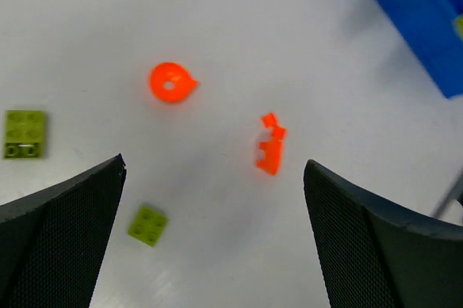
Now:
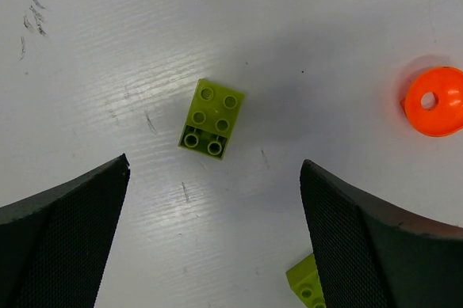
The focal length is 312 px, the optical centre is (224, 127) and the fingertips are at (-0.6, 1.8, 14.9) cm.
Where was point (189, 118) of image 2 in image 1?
[5, 136]
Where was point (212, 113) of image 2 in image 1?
[22, 128]
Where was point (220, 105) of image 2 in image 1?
[25, 121]
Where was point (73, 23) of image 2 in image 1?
out of view
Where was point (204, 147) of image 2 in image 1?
[23, 153]
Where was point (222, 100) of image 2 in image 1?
[25, 118]
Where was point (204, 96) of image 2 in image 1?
[14, 119]
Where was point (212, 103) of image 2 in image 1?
[20, 122]
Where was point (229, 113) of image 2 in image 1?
[34, 125]
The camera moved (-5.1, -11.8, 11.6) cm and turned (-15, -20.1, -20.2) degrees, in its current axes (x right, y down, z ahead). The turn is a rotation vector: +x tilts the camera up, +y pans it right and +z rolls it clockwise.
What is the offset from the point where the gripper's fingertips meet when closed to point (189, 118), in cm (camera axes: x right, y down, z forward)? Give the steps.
In image 1: (5, 136)
Lens distortion: small
Without the rotation = (5, 136) rotated by (15, 20.1, 20.2) degrees = (155, 8)
Disparity in y = 8 − 118 = -110 px
Pixels from centre = 8 − 127 = -119 px
Depth = (focal length × move down − pixels from centre × move ahead) ÷ disparity = (312 × (-11.8) − (-119) × 11.6) ÷ (-110) = (-3681.6 − (-1380.4)) ÷ (-110) = -2301.2 ÷ (-110) = 20.9 cm
Right of the camera = (x − centre x) × depth ÷ focal length = (189 − 224) × 20.9 ÷ 312 = -2.3 cm
Down from the camera = (y − centre y) × depth ÷ focal length = (118 − 127) × 20.9 ÷ 312 = -0.6 cm
From the fingertips = (right, down, depth) − fingertips = (-2.3, -0.6, 20.9) − (-0.6, 1.8, 14.9) = (-1.7, -2.4, 6.0) cm
Is that point where the fingertips would close? no
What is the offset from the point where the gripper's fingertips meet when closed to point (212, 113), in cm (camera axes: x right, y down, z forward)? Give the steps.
In image 1: (22, 128)
Lens distortion: small
Without the rotation = (22, 128) rotated by (15, 20.1, 20.2) degrees = (169, 4)
Disparity in y = 4 − 113 = -109 px
Pixels from centre = 4 − 127 = -123 px
Depth = (focal length × move down − pixels from centre × move ahead) ÷ disparity = (312 × (-11.8) − (-123) × 11.6) ÷ (-109) = (-3681.6 − (-1426.8)) ÷ (-109) = -2254.8 ÷ (-109) = 20.7 cm
Right of the camera = (x − centre x) × depth ÷ focal length = (212 − 224) × 20.7 ÷ 312 = -0.8 cm
Down from the camera = (y − centre y) × depth ÷ focal length = (113 − 127) × 20.7 ÷ 312 = -0.9 cm
From the fingertips = (right, down, depth) − fingertips = (-0.8, -0.9, 20.7) − (-0.6, 1.8, 14.9) = (-0.2, -2.7, 5.8) cm
Is that point where the fingertips would close? no
